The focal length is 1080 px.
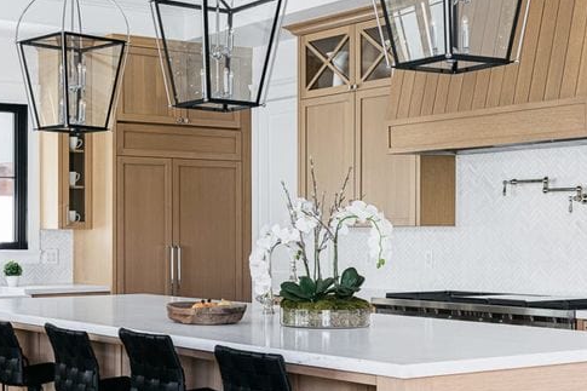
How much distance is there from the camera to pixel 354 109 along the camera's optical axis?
731cm

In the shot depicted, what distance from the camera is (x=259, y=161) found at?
28.2ft

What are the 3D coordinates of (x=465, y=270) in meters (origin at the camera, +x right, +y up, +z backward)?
(1.09, -0.48, -6.98)

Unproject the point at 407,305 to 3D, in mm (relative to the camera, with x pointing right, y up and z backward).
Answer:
(673, -657, -6509)

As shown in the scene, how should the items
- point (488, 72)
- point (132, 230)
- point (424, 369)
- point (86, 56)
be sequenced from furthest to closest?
point (132, 230) > point (488, 72) > point (86, 56) > point (424, 369)

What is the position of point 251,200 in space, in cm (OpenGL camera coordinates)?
(-34, -4, -857)

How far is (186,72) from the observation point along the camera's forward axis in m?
4.37

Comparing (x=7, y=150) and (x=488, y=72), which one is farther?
(x=7, y=150)

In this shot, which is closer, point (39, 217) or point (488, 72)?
point (488, 72)

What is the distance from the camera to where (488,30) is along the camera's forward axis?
10.8ft

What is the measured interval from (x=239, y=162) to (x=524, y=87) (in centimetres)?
303

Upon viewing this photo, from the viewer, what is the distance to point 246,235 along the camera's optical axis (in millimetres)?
8501

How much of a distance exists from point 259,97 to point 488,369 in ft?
5.35

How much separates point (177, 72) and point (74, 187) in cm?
386

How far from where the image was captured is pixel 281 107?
27.7ft

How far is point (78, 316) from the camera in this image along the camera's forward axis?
4923mm

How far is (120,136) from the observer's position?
7.79m

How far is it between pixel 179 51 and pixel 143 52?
146 inches

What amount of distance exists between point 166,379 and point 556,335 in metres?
1.42

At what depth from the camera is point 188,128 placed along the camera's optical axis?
8.20 m

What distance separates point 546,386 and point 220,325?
1.41 m

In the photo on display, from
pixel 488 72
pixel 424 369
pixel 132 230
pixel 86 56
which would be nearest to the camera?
pixel 424 369

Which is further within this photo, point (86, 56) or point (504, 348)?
point (86, 56)
